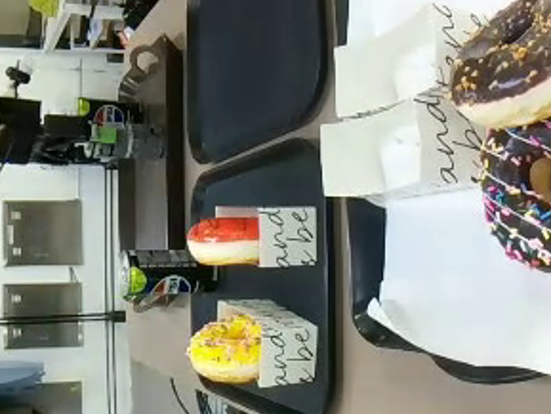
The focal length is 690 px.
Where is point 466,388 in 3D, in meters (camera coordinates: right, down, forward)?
(0.127, 0.117, 0.433)

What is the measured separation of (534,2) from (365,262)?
0.808ft

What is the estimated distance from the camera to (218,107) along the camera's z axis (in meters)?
0.812

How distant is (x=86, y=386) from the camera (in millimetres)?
3116

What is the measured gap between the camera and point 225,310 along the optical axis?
664 millimetres

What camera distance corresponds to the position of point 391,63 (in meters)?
0.425

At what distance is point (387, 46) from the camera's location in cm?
42.7

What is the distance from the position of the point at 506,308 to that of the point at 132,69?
87.5cm

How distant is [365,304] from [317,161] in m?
0.150

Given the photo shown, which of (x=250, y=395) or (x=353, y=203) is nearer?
(x=353, y=203)

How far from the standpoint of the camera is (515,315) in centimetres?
37.2

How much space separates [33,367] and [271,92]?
272.4 centimetres

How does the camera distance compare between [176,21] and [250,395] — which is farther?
[176,21]

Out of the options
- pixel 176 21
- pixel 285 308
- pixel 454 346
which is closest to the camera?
pixel 454 346

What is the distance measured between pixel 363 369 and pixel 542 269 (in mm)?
243

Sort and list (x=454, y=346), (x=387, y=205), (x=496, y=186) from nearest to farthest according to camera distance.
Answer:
(x=496, y=186) → (x=454, y=346) → (x=387, y=205)

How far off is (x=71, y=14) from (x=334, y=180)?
6.452 ft

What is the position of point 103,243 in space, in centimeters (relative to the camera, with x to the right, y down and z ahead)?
(-82.6, 16.8, 325.7)

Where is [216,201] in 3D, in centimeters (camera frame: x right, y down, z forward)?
(-7.0, -0.7, 81.5)

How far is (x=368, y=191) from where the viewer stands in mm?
450

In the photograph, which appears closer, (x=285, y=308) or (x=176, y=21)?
(x=285, y=308)

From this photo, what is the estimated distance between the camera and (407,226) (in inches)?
18.63

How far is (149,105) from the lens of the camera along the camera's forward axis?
1.066 m
